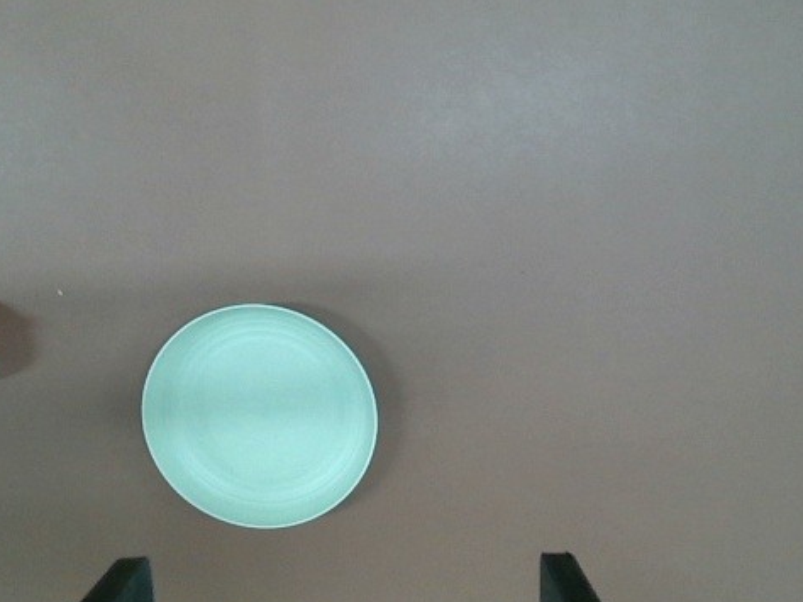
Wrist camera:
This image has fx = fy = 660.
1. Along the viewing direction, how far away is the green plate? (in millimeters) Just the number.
639
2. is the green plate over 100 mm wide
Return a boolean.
true
